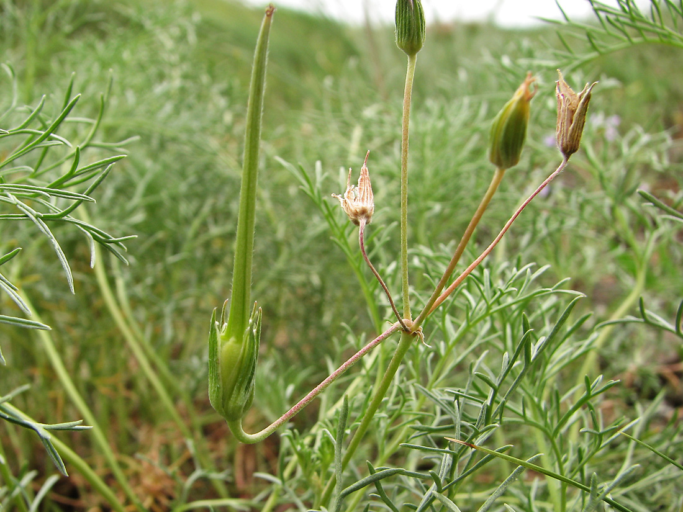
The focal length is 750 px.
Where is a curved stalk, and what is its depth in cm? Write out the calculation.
Position in the image: (309, 396)
Opposite edges: (241, 442), (400, 327)
Size in pixels = sqrt((400 - 241)^2 + (442 - 327)^2) = 196 px
Physical size: about 2.3 cm
Depth = focal length * physical size / size in pixels = 750 * 2.3 / 196 = 8.8 cm
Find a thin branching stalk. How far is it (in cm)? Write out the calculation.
Position in the image: (372, 407)
Opposite edges: (323, 503), (410, 333)
Size in pixels = sqrt((410 - 323)^2 + (503 - 333)^2) = 191 px
Physical size: about 2.3 cm
Depth = focal length * physical size / size in pixels = 750 * 2.3 / 191 = 9.0 cm
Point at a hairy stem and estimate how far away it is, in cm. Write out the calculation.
Position in the image: (405, 187)
Opposite edges: (403, 316), (409, 56)
Size in pixels = sqrt((409 - 403)^2 + (316 - 56)^2) = 260 px
Physical size: about 3.0 cm
Depth = focal length * physical size / size in pixels = 750 * 3.0 / 260 = 8.7 cm
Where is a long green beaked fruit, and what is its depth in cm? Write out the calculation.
Position in the image: (239, 318)
Opposite edges: (230, 421), (267, 7)
Size in pixels = sqrt((267 - 230)^2 + (421 - 7)^2) = 416 px
Physical size: about 4.7 cm
Depth = focal length * physical size / size in pixels = 750 * 4.7 / 416 = 8.5 cm
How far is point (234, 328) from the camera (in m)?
0.085
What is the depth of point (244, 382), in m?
0.087
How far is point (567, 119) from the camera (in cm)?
8.3
